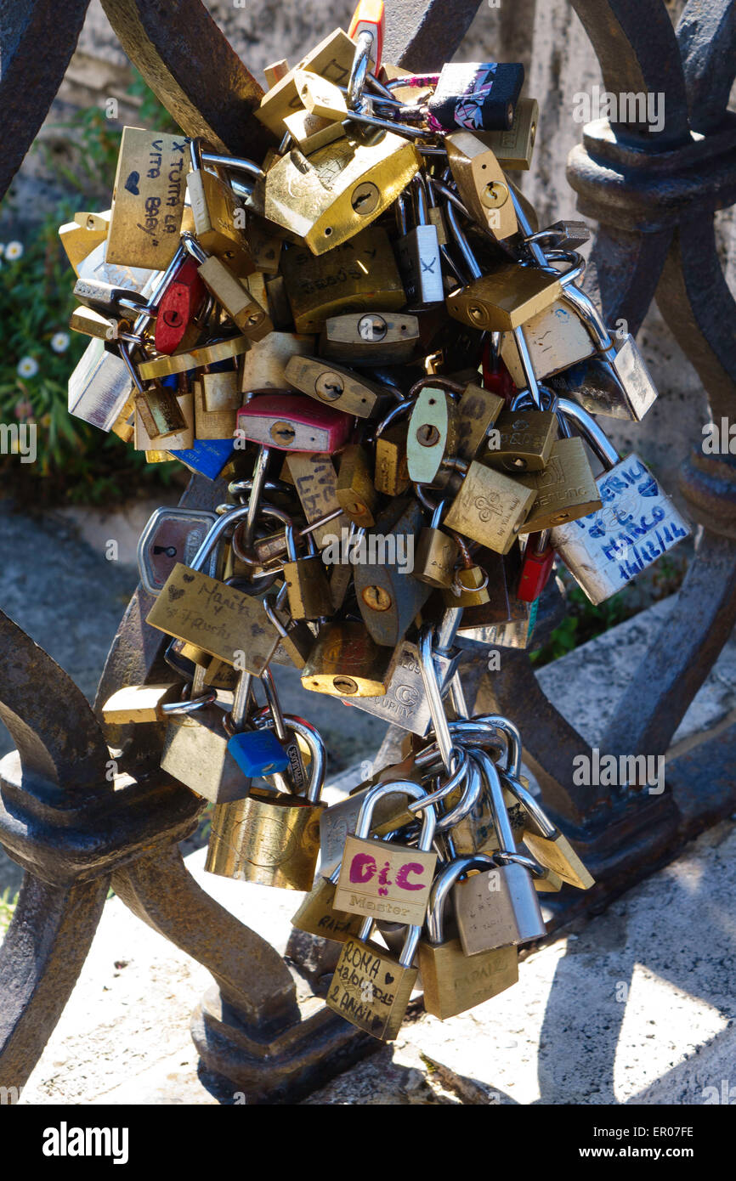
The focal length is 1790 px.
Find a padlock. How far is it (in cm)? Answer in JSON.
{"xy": [617, 518], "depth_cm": 74.3}
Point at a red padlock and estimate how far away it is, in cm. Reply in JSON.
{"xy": [293, 423], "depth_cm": 69.1}
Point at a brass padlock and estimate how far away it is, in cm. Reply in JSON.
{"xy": [272, 829], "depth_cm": 75.5}
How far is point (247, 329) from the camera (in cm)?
69.2
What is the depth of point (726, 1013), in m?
0.97
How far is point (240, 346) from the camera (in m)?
0.70
